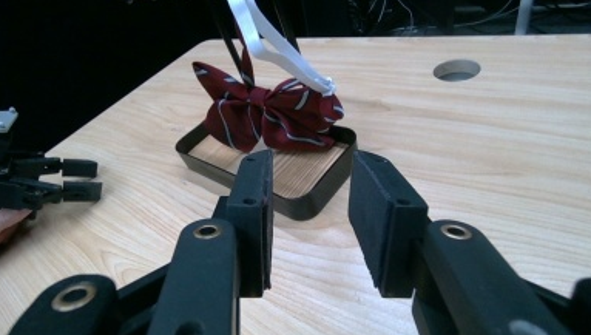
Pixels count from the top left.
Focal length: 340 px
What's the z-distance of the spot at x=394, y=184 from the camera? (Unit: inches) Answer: 3.3 inches
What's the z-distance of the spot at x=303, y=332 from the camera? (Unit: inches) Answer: 8.8 inches
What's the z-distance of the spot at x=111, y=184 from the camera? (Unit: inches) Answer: 16.5 inches
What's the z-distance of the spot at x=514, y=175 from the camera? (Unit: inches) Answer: 10.6 inches
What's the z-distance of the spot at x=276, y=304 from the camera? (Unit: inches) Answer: 9.6 inches
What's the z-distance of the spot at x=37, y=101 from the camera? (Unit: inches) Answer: 31.5 inches
